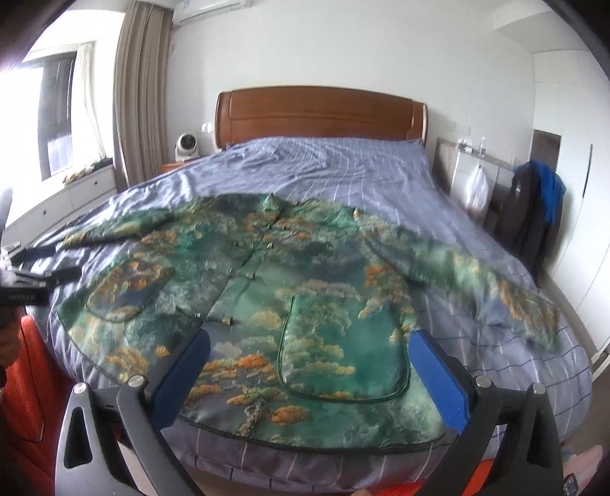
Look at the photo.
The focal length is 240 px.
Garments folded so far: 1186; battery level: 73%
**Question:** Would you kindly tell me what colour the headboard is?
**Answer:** Brown

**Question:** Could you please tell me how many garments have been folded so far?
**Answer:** So far, 1186 garments have been folded.

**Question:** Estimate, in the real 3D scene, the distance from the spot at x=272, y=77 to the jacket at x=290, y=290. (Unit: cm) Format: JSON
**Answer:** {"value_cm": 203.1}

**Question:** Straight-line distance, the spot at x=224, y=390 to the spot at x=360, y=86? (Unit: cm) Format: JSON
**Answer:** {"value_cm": 207.5}

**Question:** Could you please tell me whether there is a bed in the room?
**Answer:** Yes, there is a bed in the room.

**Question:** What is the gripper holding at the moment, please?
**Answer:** Nothing

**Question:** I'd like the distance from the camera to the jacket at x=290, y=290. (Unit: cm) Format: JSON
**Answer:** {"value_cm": 30.6}

